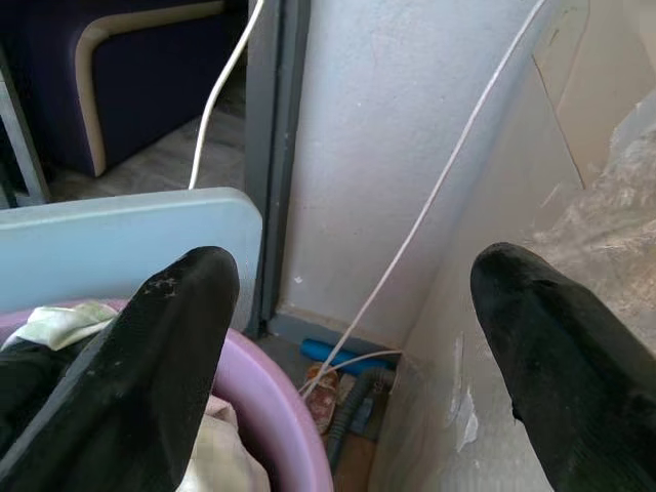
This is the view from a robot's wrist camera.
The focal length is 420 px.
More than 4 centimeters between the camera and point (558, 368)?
yes
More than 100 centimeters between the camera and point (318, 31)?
no
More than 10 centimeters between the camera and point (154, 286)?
no
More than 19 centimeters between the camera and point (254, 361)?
yes
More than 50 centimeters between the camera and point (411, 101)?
yes
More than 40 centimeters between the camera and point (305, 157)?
yes
